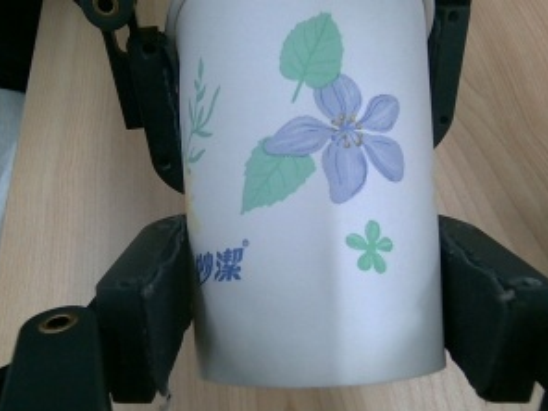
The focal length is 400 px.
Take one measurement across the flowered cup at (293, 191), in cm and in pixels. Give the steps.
Actual size: about 4.7 cm
Endpoints: (187, 196), (431, 186)
Apparent size = sqrt((431 - 187)^2 + (196 - 186)^2) = 244 px
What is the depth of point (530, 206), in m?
0.186
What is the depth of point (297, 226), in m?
0.068
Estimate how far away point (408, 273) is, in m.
0.072
